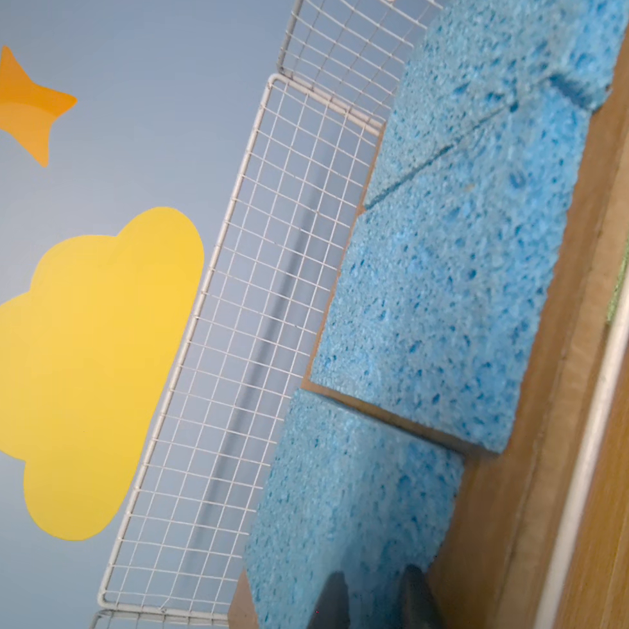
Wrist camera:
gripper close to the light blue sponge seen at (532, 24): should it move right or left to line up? right
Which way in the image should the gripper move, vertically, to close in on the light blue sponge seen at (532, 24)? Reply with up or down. up
